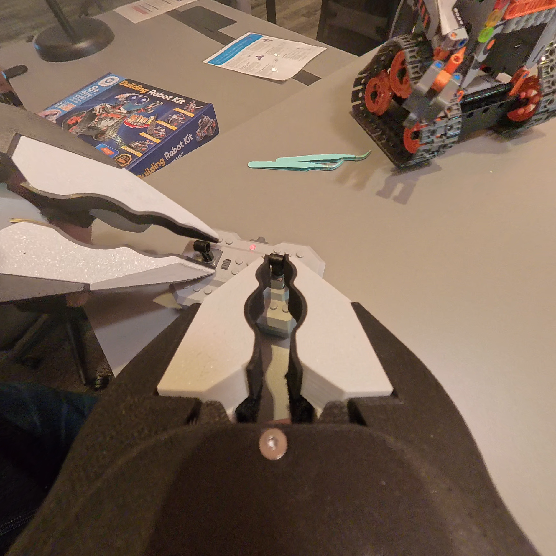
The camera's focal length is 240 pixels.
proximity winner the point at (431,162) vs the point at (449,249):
the point at (449,249)
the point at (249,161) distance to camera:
10.4 inches
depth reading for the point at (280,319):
5.8 inches
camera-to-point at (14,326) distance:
26.5 inches
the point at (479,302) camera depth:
6.8 inches
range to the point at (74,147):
4.8 inches
